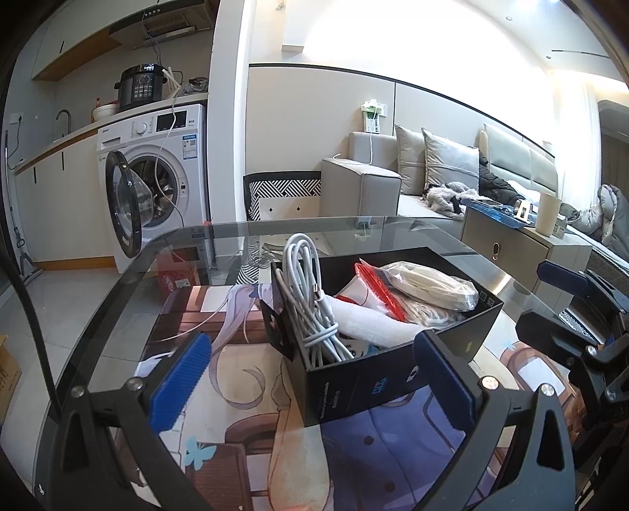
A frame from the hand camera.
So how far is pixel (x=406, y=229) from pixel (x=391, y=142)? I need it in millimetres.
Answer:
1146 millimetres.
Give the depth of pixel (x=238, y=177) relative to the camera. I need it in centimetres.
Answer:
118.2 centimetres.
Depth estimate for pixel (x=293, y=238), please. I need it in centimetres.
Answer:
16.7 centimetres.
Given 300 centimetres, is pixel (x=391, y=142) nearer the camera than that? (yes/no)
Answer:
Yes.
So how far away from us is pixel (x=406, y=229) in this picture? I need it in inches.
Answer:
23.3 inches.
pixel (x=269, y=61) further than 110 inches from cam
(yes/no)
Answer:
No.
